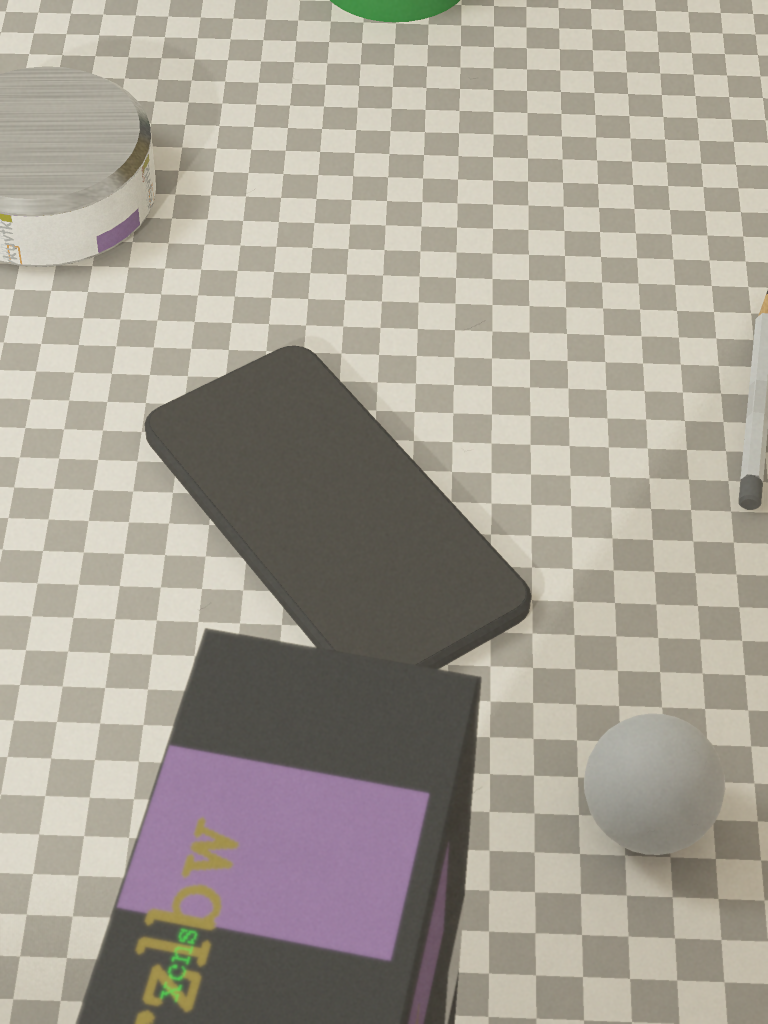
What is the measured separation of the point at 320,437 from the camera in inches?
30.29

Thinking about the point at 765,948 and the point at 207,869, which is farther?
the point at 765,948

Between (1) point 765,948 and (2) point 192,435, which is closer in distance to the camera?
(1) point 765,948

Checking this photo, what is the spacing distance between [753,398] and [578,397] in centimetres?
6.3

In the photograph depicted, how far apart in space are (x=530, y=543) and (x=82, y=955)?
21.2 centimetres

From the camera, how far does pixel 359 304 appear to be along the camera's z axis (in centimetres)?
82.3

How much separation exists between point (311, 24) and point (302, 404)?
228 mm

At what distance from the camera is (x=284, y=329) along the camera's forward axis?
81.4cm

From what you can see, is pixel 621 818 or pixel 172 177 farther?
pixel 172 177

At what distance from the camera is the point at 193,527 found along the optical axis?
0.753 meters

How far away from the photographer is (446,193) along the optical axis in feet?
2.832

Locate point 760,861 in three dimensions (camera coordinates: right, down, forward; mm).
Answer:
(116, 108, 671)

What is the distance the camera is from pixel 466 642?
0.714 meters

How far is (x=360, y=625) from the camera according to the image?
71.7 cm

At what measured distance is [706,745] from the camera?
25.75 inches

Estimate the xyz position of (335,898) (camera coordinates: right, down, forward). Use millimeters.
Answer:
(-9, 74, 413)

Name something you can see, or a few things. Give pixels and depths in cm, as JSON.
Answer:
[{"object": "ball", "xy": [654, 784], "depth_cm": 64.2}]

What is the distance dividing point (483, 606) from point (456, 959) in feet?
0.691
